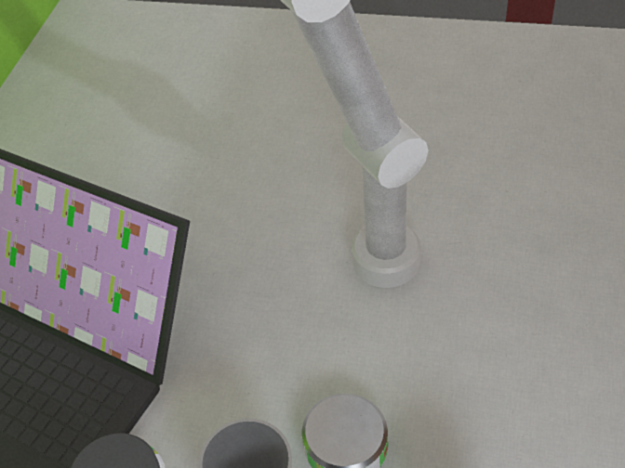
Estimate how far the can at [345, 434] lies from the laptop at [32, 325] in the physical scene. Reply in plain English. Answer: As the crow flies, the laptop at [32, 325] to the can at [345, 434] is 39.7cm.
what is distance between point [86, 254] and point [289, 348]
Reply in plain English. Answer: The distance of point [86, 254] from point [289, 348] is about 24.7cm.
how far point [405, 388] from point [46, 330]
Reply in plain English. Answer: Straight-line distance, point [405, 388] to point [46, 330]: 41.3cm.
What is the depth value of point [615, 218]? Reply in plain English. Answer: The camera is separated from point [615, 218] by 103.5cm.
